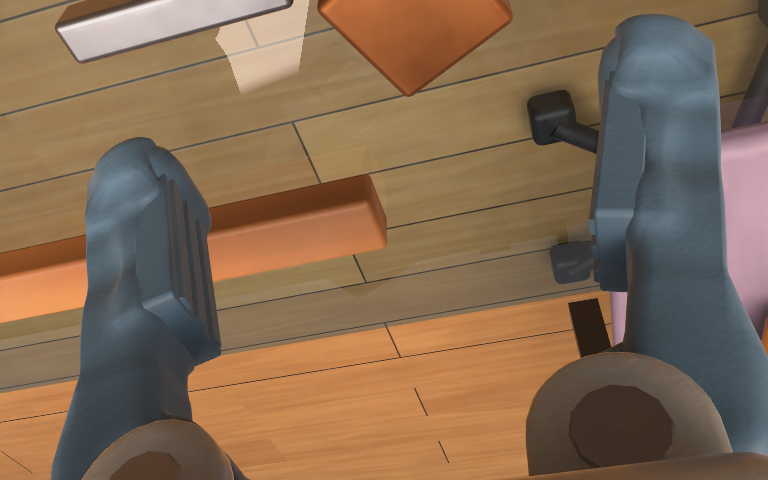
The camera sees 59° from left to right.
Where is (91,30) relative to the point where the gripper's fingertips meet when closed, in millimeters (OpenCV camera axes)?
(-72, -32, 47)

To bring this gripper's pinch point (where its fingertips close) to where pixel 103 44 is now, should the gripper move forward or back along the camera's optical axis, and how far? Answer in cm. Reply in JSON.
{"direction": "forward", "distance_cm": 5.0}

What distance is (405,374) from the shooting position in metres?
1.655

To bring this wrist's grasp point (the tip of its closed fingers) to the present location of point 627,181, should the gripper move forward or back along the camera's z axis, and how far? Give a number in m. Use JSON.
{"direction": "back", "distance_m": 0.035}

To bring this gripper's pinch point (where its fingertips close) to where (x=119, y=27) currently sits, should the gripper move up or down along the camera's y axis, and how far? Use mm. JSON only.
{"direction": "up", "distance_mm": 33}

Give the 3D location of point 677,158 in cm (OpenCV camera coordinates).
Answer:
(3.8, -1.1, 8.9)

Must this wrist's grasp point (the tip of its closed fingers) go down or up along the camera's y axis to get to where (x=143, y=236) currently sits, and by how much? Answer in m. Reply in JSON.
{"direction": "down", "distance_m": 0.019}

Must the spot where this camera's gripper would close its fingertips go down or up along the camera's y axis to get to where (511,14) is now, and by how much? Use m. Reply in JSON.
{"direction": "up", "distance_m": 0.033}

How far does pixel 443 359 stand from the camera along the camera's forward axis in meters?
1.610

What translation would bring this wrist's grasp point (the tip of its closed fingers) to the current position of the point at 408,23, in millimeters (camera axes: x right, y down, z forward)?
(5, -31, 40)

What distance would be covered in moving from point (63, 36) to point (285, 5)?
0.057 metres

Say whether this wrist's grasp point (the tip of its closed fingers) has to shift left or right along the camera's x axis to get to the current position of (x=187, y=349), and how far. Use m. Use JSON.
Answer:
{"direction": "left", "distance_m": 0.030}

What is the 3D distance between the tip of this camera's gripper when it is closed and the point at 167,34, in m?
0.079

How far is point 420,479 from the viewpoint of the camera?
206.8 cm

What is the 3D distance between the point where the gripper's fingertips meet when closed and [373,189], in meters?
0.095

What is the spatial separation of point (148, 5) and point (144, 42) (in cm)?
1.0

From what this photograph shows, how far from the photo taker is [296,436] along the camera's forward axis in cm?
187.4

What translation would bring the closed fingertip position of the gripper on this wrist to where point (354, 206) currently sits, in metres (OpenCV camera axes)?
(-0.009, 0.009, 0.087)

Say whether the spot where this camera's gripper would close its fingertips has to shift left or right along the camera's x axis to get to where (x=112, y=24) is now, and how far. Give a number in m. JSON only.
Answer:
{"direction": "left", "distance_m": 0.067}
